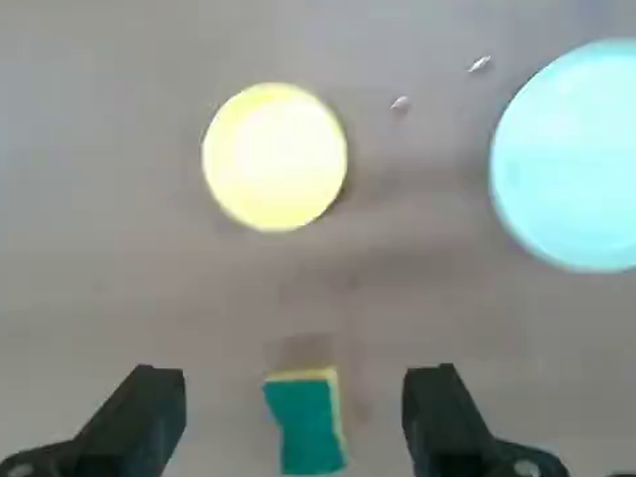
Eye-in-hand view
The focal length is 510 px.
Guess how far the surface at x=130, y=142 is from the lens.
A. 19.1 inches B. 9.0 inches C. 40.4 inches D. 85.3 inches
A
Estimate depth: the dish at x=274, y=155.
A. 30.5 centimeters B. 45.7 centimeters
B
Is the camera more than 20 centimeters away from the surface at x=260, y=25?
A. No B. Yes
B
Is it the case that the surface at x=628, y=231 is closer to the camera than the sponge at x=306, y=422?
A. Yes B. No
A
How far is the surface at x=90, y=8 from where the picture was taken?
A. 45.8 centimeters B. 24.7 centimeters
A
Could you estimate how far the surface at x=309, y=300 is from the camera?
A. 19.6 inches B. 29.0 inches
A
